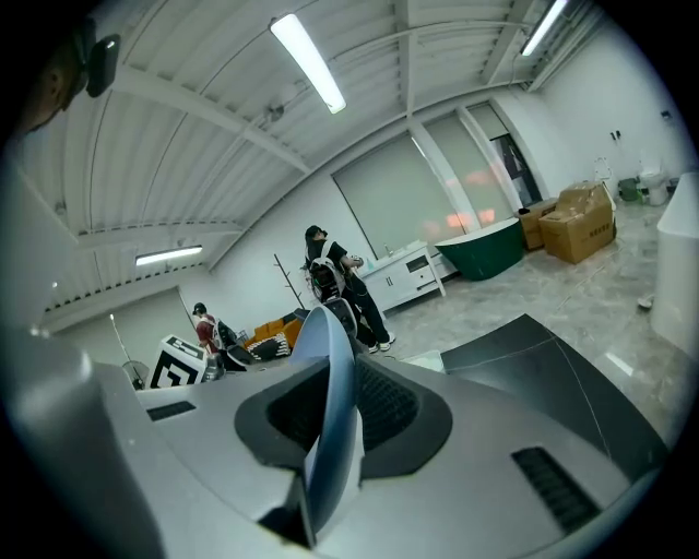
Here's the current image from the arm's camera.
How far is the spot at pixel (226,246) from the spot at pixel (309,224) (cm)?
218.4 centimetres.
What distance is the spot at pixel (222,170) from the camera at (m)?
1.626 metres.
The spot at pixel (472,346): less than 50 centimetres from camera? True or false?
True.
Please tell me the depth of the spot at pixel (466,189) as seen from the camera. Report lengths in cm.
216.7 centimetres.
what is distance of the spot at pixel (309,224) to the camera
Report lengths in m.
2.888 metres.
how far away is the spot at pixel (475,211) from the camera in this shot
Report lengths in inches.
86.4 inches.
